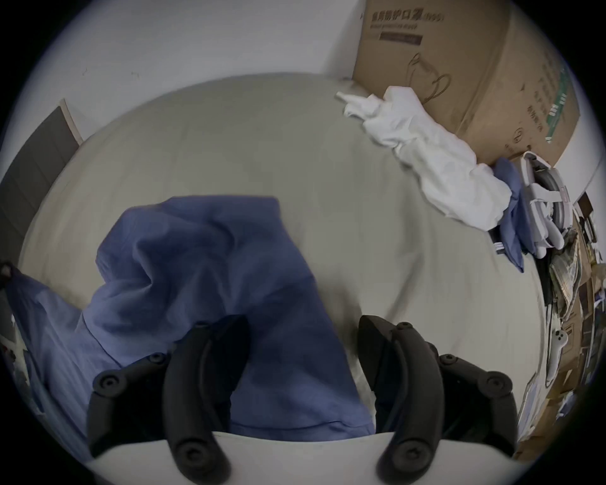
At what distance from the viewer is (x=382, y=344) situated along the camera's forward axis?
0.247ft

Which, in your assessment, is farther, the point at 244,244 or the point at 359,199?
the point at 359,199

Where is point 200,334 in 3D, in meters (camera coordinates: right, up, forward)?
(-0.051, -0.045, 0.072)

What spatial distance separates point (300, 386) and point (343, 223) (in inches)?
4.57

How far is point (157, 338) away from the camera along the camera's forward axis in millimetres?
79

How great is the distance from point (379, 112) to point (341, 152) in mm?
146

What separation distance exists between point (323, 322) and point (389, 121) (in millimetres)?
281

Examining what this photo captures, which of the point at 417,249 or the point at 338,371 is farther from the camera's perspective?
the point at 417,249

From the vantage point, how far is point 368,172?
171mm

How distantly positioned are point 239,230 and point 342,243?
74 millimetres

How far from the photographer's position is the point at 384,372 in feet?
0.22

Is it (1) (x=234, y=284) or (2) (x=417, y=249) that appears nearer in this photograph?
(1) (x=234, y=284)

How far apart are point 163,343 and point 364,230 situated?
0.540ft

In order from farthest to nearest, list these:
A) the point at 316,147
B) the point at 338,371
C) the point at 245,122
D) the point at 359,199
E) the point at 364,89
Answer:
the point at 364,89 > the point at 245,122 > the point at 316,147 > the point at 359,199 > the point at 338,371

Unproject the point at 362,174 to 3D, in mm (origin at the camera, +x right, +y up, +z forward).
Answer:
(61, 70, 169)

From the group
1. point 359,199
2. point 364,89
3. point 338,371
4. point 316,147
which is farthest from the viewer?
point 364,89

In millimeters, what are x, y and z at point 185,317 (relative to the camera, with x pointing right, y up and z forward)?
(-76, -49, 94)

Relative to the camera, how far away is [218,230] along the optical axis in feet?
0.39

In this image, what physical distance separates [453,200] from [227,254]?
0.22 m

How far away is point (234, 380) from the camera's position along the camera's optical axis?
2.99 inches

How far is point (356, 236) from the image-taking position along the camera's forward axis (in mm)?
131

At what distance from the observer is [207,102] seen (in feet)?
0.89

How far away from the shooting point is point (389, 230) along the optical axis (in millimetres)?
137
